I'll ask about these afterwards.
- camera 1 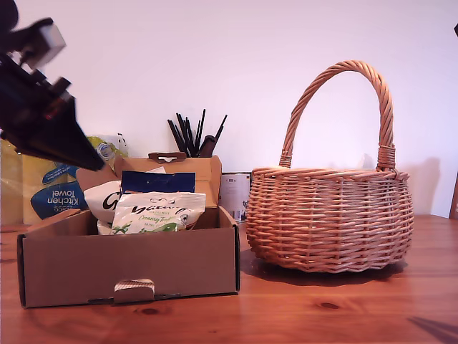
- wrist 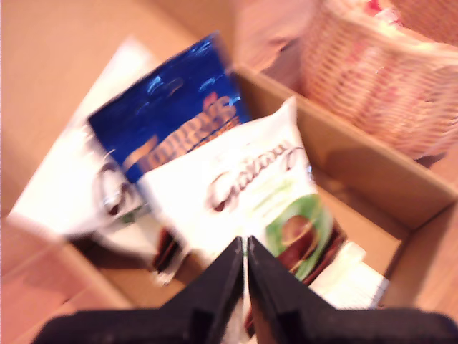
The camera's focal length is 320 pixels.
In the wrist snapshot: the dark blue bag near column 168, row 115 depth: 20.8 centimetres
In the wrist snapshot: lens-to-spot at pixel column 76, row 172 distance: 21.3 centimetres
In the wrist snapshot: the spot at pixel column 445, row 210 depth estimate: 23.8 centimetres
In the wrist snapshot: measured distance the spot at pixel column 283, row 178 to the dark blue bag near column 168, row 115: 8.7 centimetres
